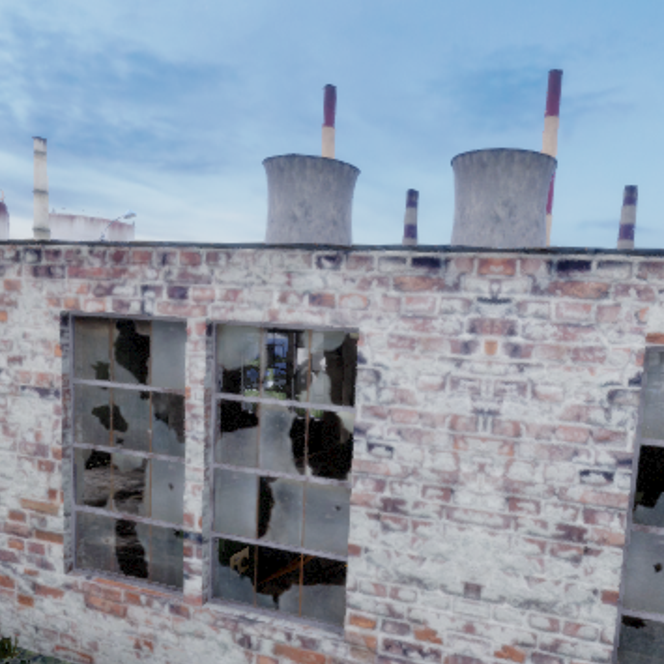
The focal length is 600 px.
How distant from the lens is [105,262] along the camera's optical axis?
7.08 m

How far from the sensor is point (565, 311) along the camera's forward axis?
4944mm

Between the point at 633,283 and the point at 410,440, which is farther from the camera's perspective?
the point at 410,440

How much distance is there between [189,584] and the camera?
662 cm

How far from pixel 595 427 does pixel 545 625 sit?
6.14ft

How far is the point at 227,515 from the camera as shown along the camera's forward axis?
7.39 m

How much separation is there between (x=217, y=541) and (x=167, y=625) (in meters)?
1.12

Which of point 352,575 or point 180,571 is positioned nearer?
point 352,575

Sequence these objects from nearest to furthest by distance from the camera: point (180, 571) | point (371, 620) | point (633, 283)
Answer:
point (633, 283)
point (371, 620)
point (180, 571)

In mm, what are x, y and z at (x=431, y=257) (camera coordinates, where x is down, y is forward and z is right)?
(-660, 5471, 923)

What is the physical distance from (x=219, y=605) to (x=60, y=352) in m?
3.43

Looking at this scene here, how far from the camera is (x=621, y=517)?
4.70 metres

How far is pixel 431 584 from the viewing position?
17.8 feet

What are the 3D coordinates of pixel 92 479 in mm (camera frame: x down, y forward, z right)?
(3759, 15452, -5876)

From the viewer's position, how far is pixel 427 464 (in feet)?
17.9

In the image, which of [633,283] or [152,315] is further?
[152,315]

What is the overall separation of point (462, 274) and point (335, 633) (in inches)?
152

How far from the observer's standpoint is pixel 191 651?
6.61 m

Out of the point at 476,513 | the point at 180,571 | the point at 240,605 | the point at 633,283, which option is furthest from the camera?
the point at 180,571

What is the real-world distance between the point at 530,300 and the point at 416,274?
107 centimetres

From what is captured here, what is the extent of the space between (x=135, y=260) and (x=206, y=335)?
46.4 inches

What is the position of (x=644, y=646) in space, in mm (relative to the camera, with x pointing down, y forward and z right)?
(4250, 7225, 4230)

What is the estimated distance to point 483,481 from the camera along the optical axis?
5220 mm
